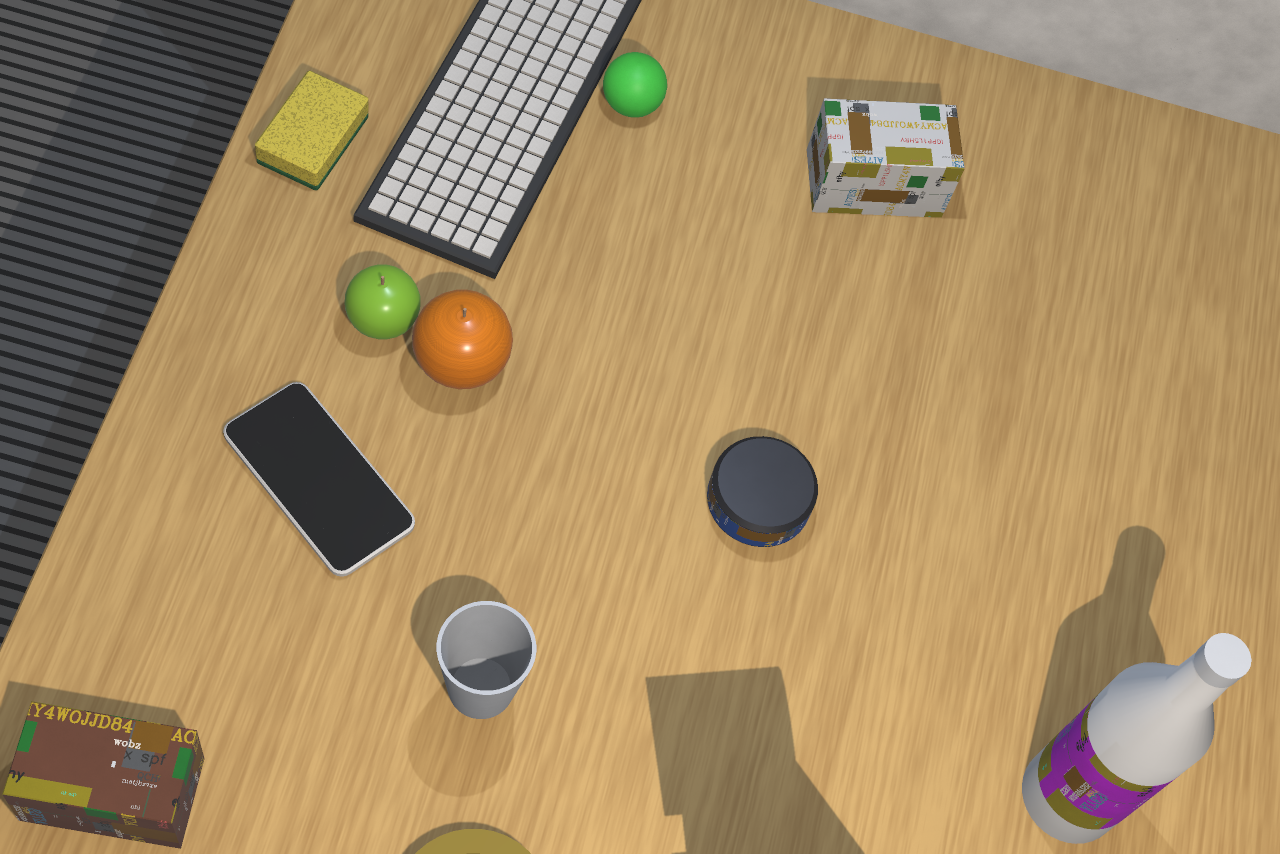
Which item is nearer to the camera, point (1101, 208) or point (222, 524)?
point (222, 524)

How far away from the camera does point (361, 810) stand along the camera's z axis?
1.356 meters

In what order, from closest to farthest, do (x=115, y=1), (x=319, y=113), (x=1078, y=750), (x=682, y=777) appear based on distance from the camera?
1. (x=1078, y=750)
2. (x=682, y=777)
3. (x=319, y=113)
4. (x=115, y=1)

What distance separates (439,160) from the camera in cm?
160.3

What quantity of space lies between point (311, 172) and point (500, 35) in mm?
227

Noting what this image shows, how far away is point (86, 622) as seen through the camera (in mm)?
1395

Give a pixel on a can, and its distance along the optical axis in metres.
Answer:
(762,491), 1.475 metres

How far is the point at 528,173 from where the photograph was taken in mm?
1608

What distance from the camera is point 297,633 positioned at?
4.630 feet

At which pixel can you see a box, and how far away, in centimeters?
[884,158], 158.7 centimeters

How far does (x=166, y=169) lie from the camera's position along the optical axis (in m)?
2.392

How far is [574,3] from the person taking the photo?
169.9 centimetres

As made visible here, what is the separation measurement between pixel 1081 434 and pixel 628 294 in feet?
1.307

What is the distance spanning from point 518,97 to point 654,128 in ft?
0.406

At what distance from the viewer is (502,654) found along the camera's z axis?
4.598 ft

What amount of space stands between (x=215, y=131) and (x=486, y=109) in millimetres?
903

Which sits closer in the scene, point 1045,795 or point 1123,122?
point 1045,795

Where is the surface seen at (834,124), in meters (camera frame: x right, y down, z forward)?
(0.166, -0.257, 1.597)

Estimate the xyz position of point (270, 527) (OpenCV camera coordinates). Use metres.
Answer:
(-0.285, 0.078, 1.448)
